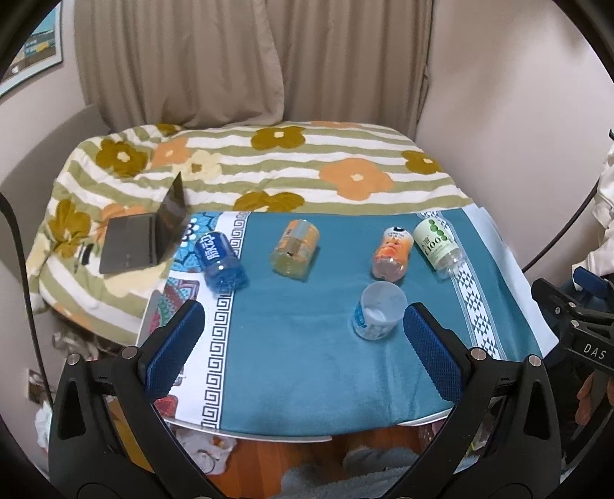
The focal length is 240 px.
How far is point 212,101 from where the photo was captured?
1164 mm

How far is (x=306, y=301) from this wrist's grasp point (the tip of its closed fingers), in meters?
0.23

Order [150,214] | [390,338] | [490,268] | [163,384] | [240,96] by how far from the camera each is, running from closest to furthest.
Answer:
1. [163,384]
2. [390,338]
3. [490,268]
4. [150,214]
5. [240,96]

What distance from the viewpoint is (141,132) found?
106.8cm

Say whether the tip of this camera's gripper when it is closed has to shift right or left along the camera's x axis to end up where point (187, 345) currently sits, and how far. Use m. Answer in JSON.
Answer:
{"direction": "left", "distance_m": 0.050}

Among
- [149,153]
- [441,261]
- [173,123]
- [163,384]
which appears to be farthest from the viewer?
[173,123]

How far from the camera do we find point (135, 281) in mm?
556

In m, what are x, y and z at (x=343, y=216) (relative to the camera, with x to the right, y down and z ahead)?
(0.079, -0.039, 0.489)

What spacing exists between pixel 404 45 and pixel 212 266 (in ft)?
5.13

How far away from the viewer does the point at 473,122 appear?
83.7 centimetres

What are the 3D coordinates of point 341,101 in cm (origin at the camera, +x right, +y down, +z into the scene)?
(22.7, -83.0, 129.9)

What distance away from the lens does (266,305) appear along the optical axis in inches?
13.67

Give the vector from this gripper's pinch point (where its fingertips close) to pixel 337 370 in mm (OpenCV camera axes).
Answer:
(43, 149, 150)

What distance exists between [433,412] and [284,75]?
1.53 metres

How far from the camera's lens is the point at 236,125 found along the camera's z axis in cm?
122.0

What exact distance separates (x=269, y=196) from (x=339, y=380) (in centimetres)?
66.0

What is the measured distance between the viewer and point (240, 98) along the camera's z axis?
1165mm

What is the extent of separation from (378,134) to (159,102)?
4.389 ft

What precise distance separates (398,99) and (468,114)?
558mm

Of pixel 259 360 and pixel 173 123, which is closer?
pixel 259 360

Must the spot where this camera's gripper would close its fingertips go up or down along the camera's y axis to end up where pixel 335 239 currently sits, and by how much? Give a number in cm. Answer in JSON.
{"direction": "up", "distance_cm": 2.6}

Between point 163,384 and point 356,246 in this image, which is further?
point 356,246

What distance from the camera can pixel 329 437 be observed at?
0.22 metres

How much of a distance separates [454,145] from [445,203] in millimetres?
523

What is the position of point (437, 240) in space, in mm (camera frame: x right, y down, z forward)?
(233, 9, 373)

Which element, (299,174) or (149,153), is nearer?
(299,174)

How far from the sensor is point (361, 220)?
482 mm
